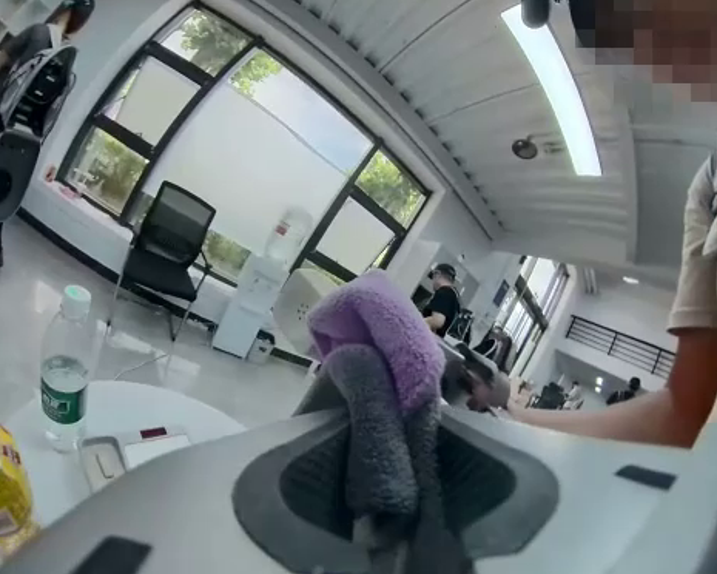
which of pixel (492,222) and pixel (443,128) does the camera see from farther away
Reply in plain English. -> The more distant is pixel (492,222).
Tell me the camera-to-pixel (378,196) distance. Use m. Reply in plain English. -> The depth is 2.71 m.
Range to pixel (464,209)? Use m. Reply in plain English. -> Pixel (464,209) sits about 2.89 m away.
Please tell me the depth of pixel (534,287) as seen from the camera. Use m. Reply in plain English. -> Roughly 4.47 m.
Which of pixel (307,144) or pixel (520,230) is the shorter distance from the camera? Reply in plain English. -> It's pixel (307,144).
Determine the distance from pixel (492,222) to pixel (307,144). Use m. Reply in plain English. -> Approximately 2.73 m.
